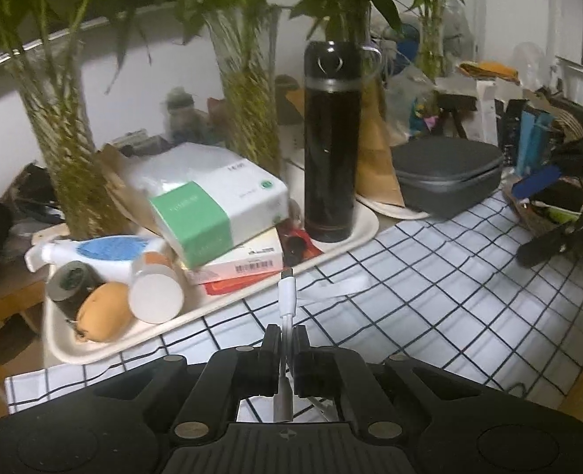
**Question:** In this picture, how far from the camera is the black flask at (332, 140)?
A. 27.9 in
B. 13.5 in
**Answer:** B

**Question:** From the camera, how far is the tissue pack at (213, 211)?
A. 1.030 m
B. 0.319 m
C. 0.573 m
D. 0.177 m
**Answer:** B

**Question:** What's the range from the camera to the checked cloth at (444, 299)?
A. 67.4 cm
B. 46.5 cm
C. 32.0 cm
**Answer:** C

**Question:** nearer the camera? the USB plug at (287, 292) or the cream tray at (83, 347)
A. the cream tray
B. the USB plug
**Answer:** B

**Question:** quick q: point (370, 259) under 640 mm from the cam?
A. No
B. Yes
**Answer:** B

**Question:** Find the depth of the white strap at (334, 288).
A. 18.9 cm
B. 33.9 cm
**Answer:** B

